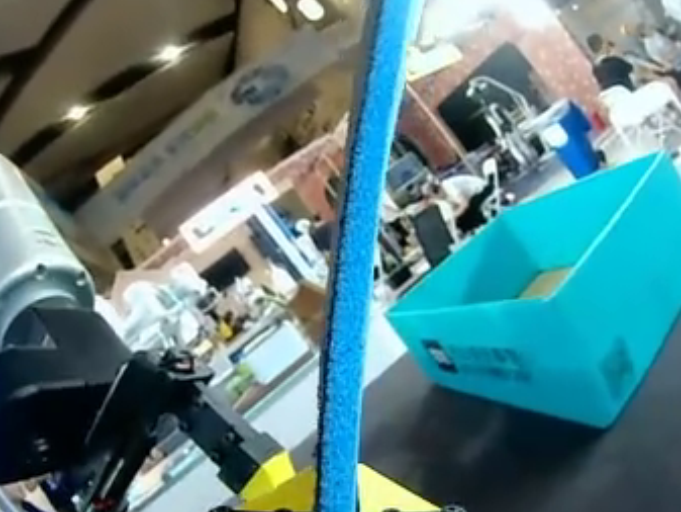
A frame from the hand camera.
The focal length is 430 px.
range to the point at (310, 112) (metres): 6.54
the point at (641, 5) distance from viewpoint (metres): 3.90
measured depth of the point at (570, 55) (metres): 4.95
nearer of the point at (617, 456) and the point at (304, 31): point at (617, 456)
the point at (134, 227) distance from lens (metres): 6.26
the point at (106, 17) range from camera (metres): 4.32
